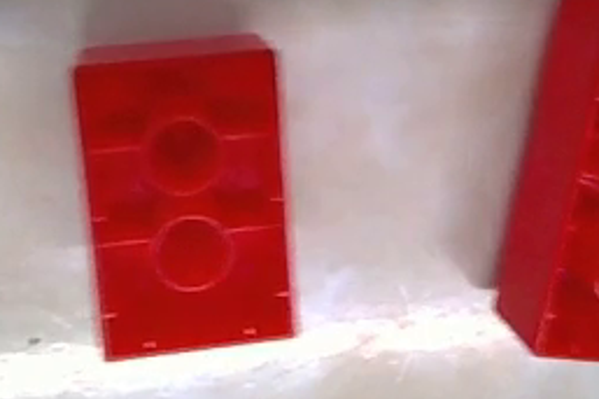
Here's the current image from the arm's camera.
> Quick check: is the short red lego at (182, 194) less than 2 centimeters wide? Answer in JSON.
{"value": false}
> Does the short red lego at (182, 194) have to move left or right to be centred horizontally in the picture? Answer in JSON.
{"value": "right"}
